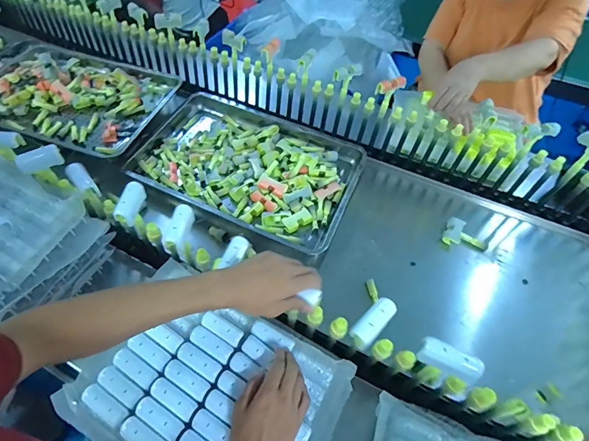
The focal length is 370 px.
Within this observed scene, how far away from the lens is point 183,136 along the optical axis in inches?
42.35

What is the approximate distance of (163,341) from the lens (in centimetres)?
62.3

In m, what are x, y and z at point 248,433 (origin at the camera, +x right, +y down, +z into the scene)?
(-0.065, 0.283, 0.521)

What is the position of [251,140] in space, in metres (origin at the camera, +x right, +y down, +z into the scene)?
(-0.132, -0.238, 1.071)

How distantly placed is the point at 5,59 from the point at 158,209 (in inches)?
34.89

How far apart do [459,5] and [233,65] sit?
29.37 inches

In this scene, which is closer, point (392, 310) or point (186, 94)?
point (392, 310)

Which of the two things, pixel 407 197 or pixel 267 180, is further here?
pixel 407 197

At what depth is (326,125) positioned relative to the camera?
1096 millimetres

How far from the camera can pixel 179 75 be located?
1.15 meters

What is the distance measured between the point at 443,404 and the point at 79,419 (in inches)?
23.51

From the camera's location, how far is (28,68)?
1.09 metres

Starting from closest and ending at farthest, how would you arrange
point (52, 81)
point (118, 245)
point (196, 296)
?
point (196, 296) → point (118, 245) → point (52, 81)

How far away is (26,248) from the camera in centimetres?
62.1

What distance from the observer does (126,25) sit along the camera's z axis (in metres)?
1.12

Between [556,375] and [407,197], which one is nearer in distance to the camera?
[556,375]

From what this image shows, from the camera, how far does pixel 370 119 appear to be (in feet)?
3.42

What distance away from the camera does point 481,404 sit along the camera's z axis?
0.60 m

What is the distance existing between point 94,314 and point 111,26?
1.10 m

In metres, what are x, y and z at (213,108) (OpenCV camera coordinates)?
(-0.266, -0.365, 1.152)

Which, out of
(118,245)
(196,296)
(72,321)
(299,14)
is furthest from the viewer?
(299,14)

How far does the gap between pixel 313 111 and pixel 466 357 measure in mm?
774

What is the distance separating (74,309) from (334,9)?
127.5cm
